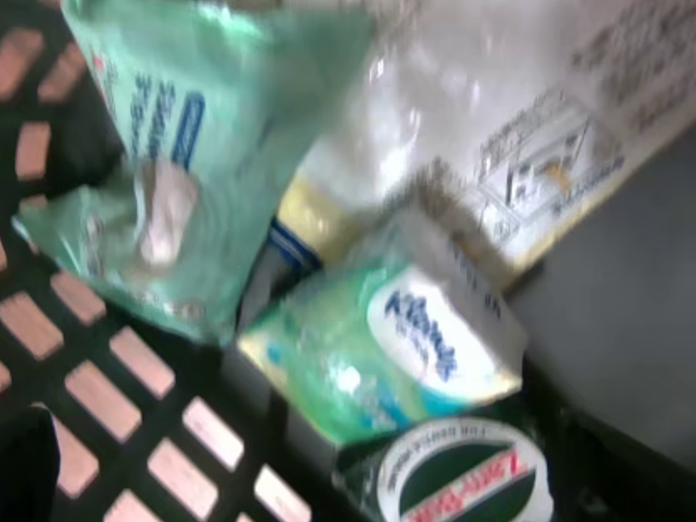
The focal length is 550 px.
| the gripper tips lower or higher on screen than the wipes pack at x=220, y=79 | lower |
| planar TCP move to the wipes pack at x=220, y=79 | left by 1.7 centimeters and up by 5.2 centimeters |
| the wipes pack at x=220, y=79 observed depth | 12.4 centimeters |
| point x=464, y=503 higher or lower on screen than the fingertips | lower |
